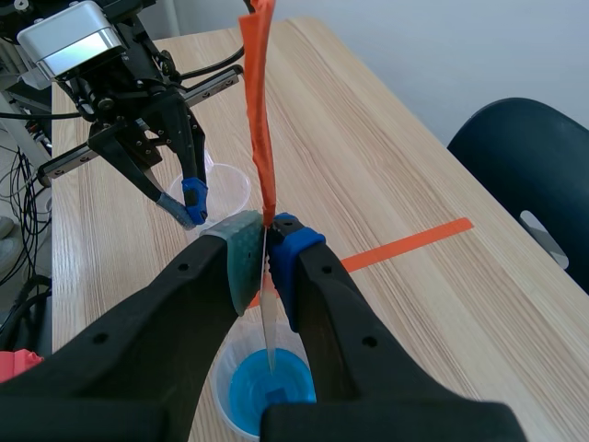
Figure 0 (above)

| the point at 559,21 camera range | 68 cm |
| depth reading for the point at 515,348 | 39 cm |
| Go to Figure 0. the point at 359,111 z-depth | 64 cm |
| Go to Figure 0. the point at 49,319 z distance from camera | 66 cm |
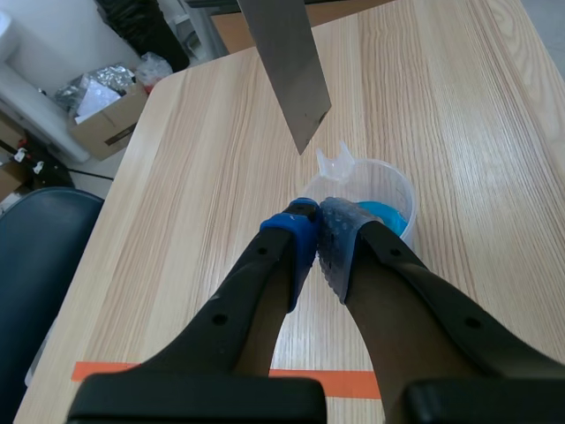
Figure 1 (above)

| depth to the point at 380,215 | 30 cm |
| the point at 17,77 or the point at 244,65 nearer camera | the point at 244,65 |
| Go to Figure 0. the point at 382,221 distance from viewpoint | 50 cm |
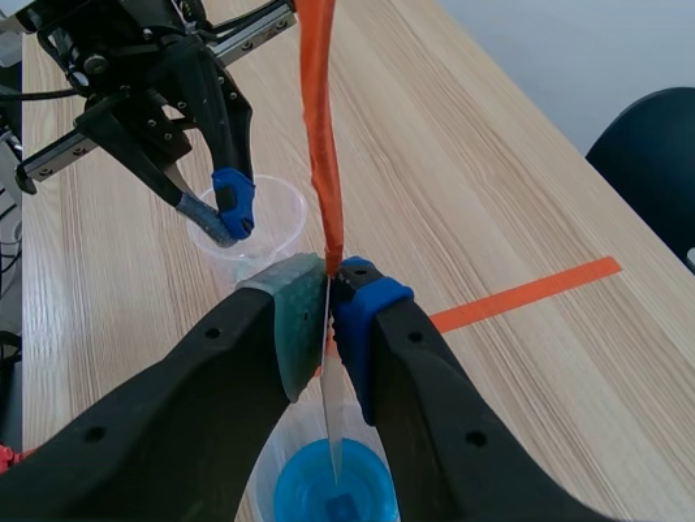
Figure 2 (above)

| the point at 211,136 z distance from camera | 24 cm |
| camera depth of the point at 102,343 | 45 cm |
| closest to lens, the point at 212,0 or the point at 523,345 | the point at 523,345 |
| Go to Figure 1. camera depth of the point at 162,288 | 40 cm |
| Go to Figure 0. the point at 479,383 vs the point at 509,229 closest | the point at 479,383 |
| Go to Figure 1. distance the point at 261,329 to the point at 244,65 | 59 cm |
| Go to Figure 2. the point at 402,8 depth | 78 cm |
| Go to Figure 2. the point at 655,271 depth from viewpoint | 47 cm |
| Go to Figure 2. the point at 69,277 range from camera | 49 cm |
